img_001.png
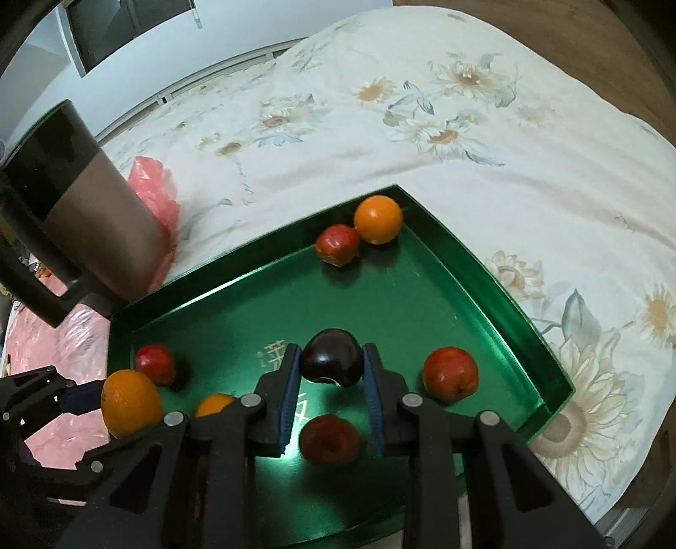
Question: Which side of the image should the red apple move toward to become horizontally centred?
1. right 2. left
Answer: 1

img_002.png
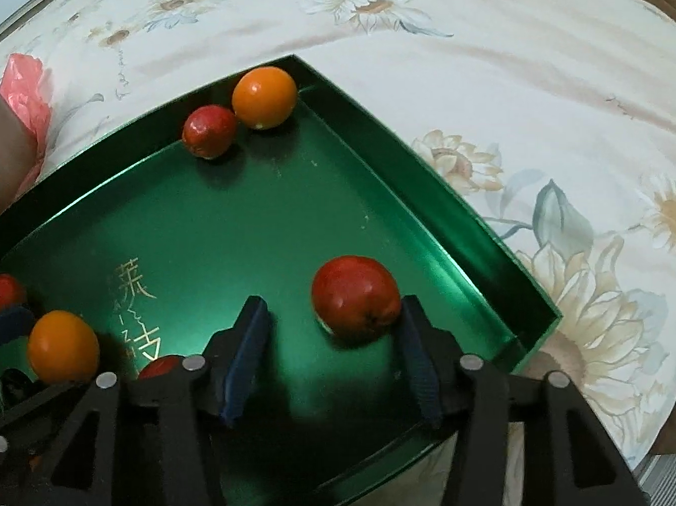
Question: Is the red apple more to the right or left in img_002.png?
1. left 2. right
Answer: 1

